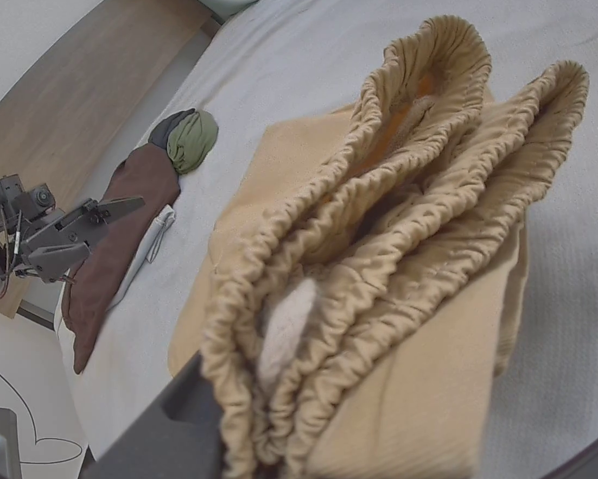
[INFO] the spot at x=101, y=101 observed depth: 0.757 metres.
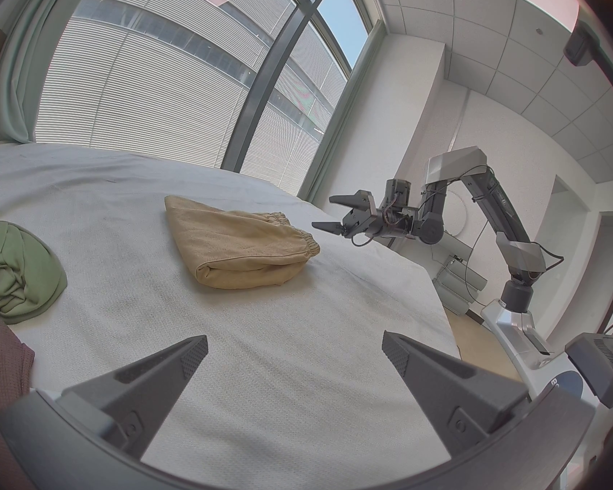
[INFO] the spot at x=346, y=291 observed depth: 0.363 metres.
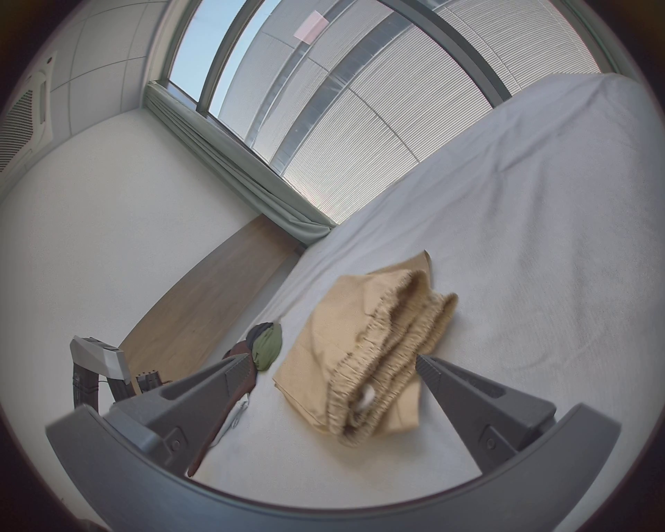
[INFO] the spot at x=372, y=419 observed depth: 0.116 metres.
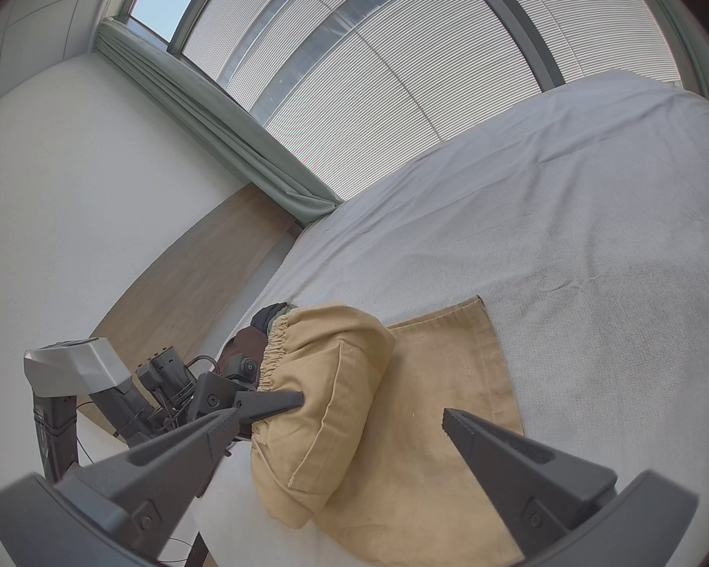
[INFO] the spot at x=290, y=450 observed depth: 0.133 metres.
